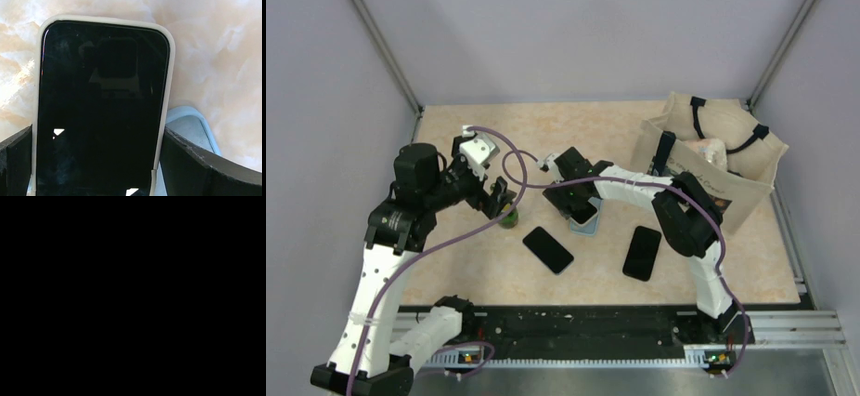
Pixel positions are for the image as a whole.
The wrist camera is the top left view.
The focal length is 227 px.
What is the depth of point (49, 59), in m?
0.12
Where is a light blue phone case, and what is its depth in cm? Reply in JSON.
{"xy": [189, 128], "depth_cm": 15.2}
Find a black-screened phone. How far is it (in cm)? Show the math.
Pixel: (103, 105)
Edges: (34, 123), (162, 135)
Size in pixels = √((162 − 34)² + (135 − 123)²) = 129 px
Physical size ≈ 7.5 cm
Depth = focal length × physical size ÷ size in pixels = 227 × 7.5 ÷ 129 = 13.2 cm
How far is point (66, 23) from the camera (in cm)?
11.8
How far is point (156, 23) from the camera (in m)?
0.13
